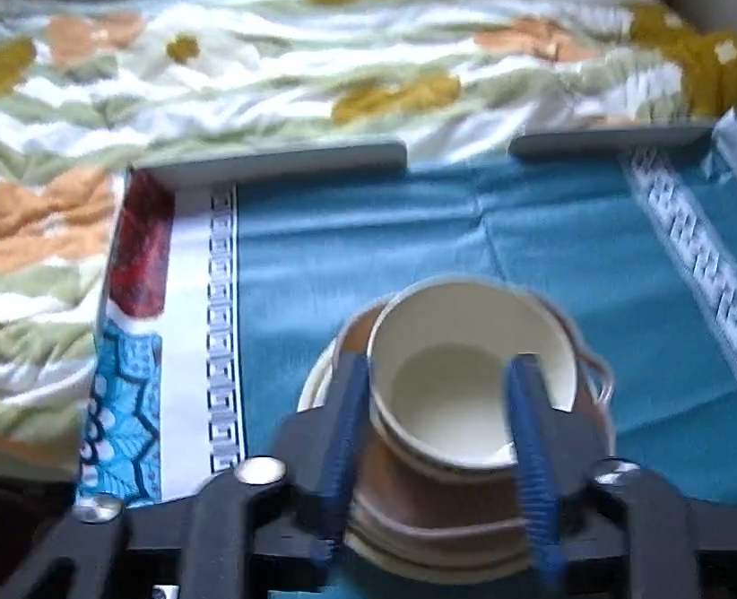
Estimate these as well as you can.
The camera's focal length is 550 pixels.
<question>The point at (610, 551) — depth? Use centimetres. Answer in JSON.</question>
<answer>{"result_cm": 7.1}</answer>
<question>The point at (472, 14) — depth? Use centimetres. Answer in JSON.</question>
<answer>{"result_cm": 115.5}</answer>
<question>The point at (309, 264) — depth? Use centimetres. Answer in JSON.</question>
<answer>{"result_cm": 51.2}</answer>
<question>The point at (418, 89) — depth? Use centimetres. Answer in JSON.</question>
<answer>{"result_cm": 96.6}</answer>
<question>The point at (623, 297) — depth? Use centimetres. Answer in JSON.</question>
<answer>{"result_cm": 48.8}</answer>
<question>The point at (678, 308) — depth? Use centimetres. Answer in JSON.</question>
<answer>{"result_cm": 47.9}</answer>
